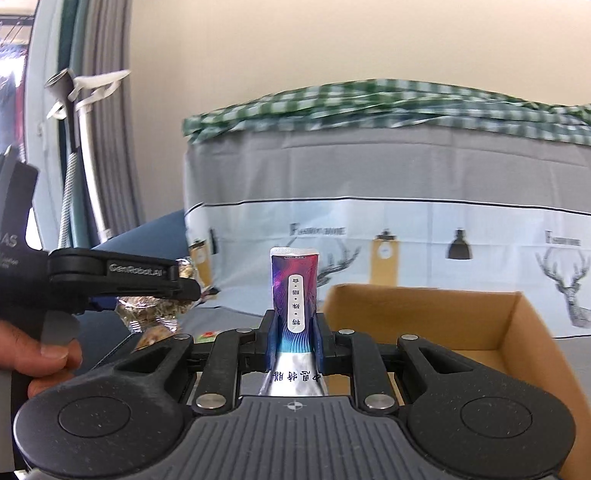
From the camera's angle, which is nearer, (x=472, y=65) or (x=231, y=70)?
(x=472, y=65)

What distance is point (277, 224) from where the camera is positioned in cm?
65.9

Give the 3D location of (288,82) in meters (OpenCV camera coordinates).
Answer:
(-0.021, -0.467, 0.759)

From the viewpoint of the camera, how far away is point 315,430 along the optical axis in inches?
1.86

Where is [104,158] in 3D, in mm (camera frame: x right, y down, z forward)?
(-665, -290, 808)

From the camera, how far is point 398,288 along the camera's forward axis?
0.353m

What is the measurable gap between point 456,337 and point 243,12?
104.0 cm

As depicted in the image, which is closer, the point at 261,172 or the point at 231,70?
the point at 261,172

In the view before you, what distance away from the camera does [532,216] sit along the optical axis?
48.1 cm

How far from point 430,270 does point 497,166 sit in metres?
0.291

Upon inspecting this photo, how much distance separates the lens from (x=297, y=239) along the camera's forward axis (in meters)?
0.642

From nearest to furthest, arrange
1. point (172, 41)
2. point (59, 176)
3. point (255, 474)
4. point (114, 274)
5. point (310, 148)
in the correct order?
point (255, 474) → point (114, 274) → point (310, 148) → point (59, 176) → point (172, 41)

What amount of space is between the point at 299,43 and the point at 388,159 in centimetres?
47.2

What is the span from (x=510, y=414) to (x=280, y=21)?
981 millimetres

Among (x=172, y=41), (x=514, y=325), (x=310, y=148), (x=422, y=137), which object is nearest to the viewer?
(x=514, y=325)

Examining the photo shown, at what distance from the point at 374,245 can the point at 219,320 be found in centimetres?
35.2

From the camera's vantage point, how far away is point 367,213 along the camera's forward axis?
0.603 metres

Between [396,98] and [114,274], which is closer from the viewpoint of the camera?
[114,274]

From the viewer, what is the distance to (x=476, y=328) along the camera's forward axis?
0.335 m

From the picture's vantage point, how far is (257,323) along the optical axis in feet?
1.671

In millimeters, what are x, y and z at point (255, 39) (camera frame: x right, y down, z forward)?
(-126, -633, 738)

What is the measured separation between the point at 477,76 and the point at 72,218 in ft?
4.231

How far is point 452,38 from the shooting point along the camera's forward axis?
586mm
